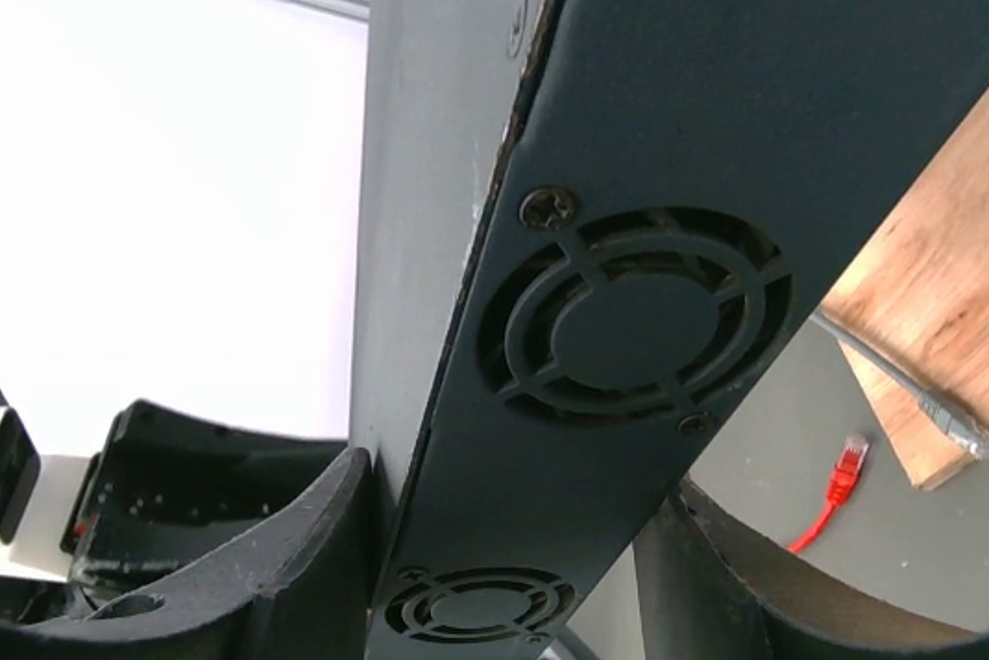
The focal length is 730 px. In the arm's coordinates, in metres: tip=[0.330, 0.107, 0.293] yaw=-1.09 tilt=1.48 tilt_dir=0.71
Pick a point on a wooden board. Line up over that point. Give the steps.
Wooden board: pixel (988, 285)
Where the gripper would land: (516, 463)
Offset right in the image ≈ -0.056 m (measured parallel to the ground, though from here the point appears right of the landing spot)
Offset up in the image ≈ 0.141 m
Image right, in the arm's axes = (cos(yaw), sin(yaw)) = (cos(-1.09), sin(-1.09)) = (0.462, -0.887)
Image up, in the arm's axes = (-sin(yaw), cos(yaw)) = (0.887, 0.462)
Move = offset right × image right + offset up × image up = -0.056 × (0.462, -0.887) + 0.141 × (0.887, 0.462) = (0.099, 0.115) m
Target = tip + move = (0.330, 0.107) + (0.099, 0.115) = (0.429, 0.222) m
Length of the move = √(0.099² + 0.115²) = 0.152 m
Already lined up (within 0.02 m)? 0.152 ≥ 0.02, so no
